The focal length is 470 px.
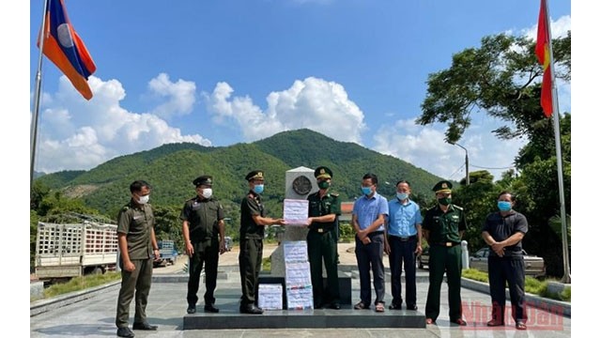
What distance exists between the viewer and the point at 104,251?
19953 millimetres

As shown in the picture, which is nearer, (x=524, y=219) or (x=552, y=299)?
(x=524, y=219)

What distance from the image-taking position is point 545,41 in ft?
31.3

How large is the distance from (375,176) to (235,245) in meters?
55.3

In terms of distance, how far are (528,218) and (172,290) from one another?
13.8 m

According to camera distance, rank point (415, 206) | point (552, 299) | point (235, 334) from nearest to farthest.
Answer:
point (235, 334) < point (415, 206) < point (552, 299)

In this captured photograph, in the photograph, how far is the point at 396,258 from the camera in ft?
19.9

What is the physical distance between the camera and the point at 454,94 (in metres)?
20.8

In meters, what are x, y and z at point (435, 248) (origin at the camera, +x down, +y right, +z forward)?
(1.01, 1.72, 6.04)

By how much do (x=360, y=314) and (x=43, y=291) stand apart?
6.63 m

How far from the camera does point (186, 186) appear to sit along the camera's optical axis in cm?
7369

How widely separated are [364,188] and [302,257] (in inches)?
47.3

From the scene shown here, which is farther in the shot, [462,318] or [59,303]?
[59,303]

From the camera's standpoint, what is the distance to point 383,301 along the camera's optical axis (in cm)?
599

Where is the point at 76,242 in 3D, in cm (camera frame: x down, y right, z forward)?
(268, -814, 1720)

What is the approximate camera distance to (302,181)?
7031mm

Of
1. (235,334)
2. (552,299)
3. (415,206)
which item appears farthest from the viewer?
(552,299)

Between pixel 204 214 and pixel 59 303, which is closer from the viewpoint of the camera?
pixel 204 214

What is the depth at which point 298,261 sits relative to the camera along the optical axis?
6.07 metres

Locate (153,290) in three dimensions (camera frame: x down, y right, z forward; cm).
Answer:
(283, -342, 1102)

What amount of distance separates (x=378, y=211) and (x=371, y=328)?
1411mm

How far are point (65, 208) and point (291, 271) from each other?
33283mm

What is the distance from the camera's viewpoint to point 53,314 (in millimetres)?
7043
